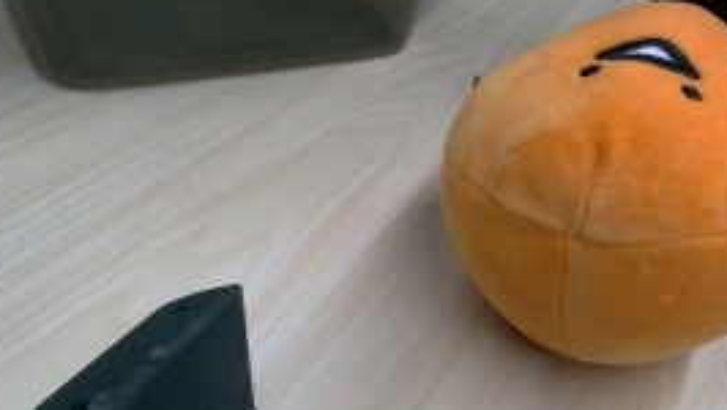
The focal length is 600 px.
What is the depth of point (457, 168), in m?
0.175
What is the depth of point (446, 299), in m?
0.226
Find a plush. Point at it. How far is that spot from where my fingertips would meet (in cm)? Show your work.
Where the fingertips would meet: pixel (501, 313), depth ≈ 11.4 cm
Plush: pixel (646, 179), depth ≈ 14.1 cm
Forward = object depth − fingertip depth = 14.1 − 11.4 = 2.7 cm
Right of the fingertips ≈ 3.7 cm
Down from the fingertips ≈ -3.0 cm
Distance = √(forward² + right² + down²) = √(2.7² + 3.7² + (-3.0)²) = 5.5 cm
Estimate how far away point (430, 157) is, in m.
0.287
